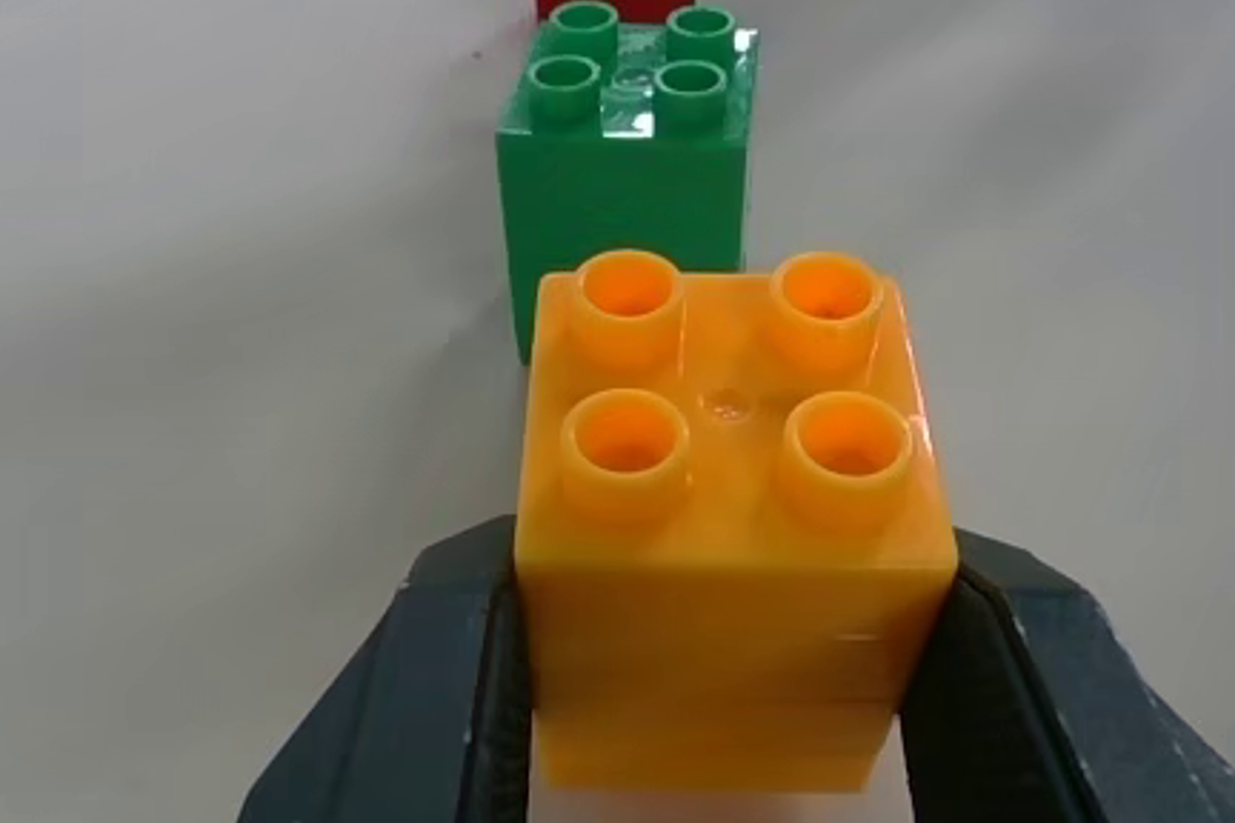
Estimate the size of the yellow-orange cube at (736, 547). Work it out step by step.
True size ≈ 4.7 cm
Endpoints: (736, 275), (736, 787)
Size in the image = 787 - 275 = 512 px
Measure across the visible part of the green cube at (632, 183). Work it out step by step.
True size ≈ 3.2 cm
Endpoints: (499, 177), (744, 189)
Size in the image = √((744 - 499)² + (189 - 177)²) = 245 px
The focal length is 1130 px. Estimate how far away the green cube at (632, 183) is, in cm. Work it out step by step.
Distance = focal length × true size / size in the image = 1130 × 3.2 / 245 = 14.8 cm
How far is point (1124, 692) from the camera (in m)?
0.07
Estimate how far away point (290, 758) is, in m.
0.07
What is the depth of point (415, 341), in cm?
17.2
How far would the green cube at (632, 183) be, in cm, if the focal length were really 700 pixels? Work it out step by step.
Distance = focal length × true size / size in the image = 700 × 3.2 / 245 = 9.1 cm
